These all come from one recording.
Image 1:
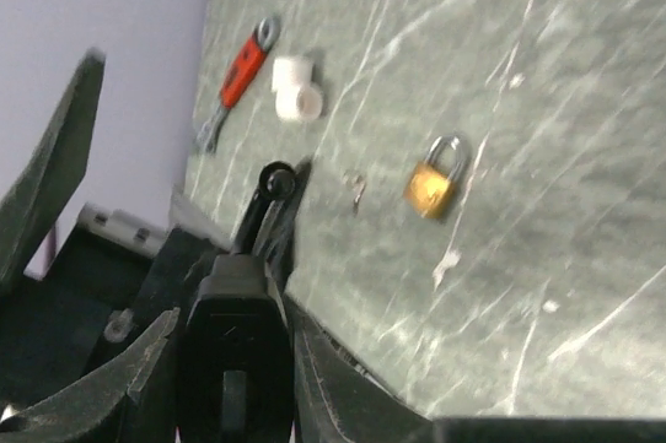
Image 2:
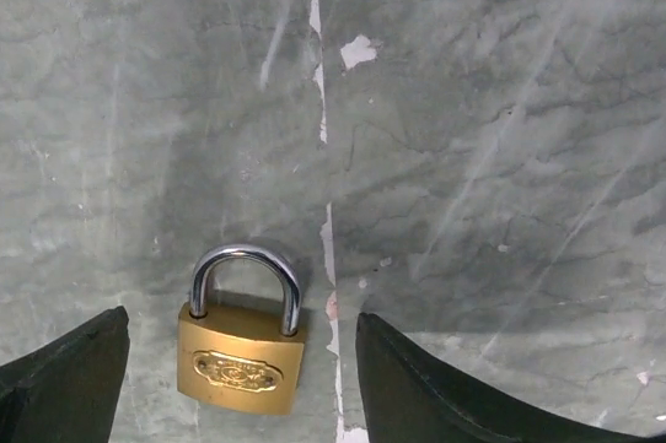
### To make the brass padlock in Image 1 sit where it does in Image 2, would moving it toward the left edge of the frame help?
yes

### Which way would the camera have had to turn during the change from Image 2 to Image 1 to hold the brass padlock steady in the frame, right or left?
right

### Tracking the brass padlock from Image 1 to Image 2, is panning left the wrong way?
no

